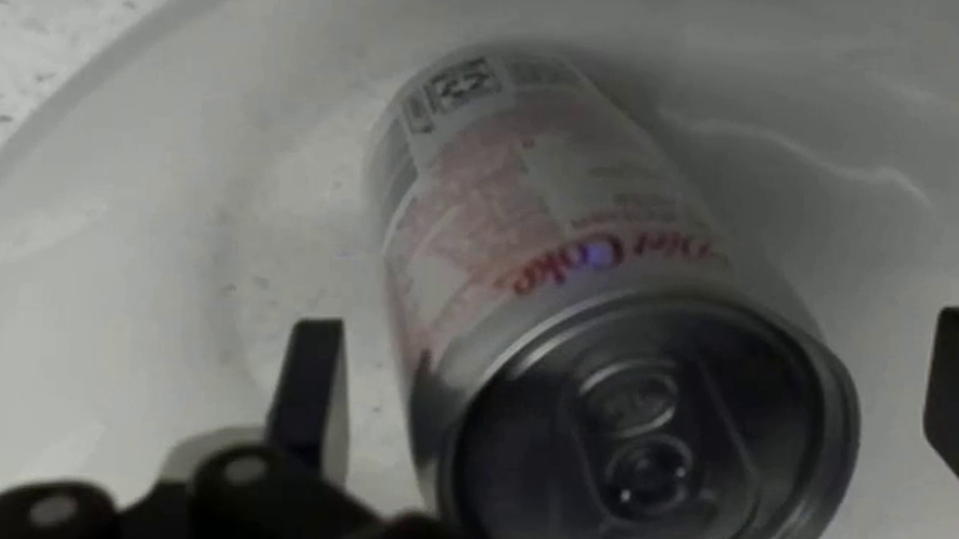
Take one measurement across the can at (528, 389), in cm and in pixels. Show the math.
Physical span ~ 5.1 cm
Endpoints: (421, 490), (711, 218)
Span in pixels = sqrt((711 - 421)**2 + (490 - 218)**2) = 398 px
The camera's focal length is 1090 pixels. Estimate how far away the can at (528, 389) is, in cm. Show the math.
Depth = focal length * physical span / span in pixels = 1090 * 5.1 / 398 = 14.0 cm
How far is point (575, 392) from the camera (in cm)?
13.2
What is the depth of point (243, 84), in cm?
21.2
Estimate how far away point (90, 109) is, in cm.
20.6
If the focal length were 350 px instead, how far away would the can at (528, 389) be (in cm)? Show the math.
Depth = focal length * physical span / span in pixels = 350 * 5.1 / 398 = 4.5 cm
